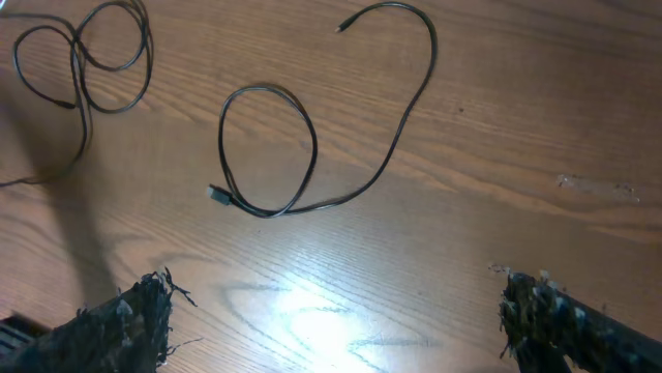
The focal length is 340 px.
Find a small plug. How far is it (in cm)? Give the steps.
Position in the image: (219, 195)
Endpoints: (207, 188), (232, 201)
Span in pixels = √((232 - 207)² + (201 - 188)²) = 28 px
True span ≈ 4.1 cm
Depth = focal length · true span / span in pixels = 340 · 4.1 / 28 = 49.8 cm
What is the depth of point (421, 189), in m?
0.409
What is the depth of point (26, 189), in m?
0.550
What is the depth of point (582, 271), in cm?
36.8
